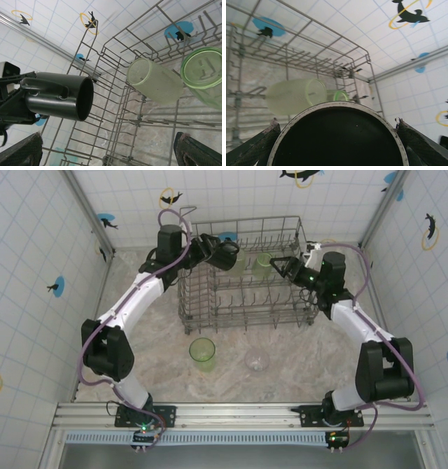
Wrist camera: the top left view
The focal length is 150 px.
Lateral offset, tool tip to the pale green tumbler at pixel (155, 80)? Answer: Right 90 mm.
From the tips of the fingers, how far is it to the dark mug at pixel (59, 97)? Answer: 144 mm.
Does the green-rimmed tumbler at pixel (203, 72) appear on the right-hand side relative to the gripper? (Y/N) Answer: Y.
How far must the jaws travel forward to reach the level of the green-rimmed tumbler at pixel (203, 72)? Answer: 125 mm.
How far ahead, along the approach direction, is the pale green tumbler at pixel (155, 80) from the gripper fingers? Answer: 177 mm.
